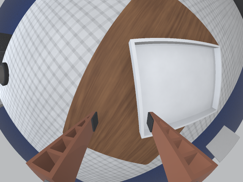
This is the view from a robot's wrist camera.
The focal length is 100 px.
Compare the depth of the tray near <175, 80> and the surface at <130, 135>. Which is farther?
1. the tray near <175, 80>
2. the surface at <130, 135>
2
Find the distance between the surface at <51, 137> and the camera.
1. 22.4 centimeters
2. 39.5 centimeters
1
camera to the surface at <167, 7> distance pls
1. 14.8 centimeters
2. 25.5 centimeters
1
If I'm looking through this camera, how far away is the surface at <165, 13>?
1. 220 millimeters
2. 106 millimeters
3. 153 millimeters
3
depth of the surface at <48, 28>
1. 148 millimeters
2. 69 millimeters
1
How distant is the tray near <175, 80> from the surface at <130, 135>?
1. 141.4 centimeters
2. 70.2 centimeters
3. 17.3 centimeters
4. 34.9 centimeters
3
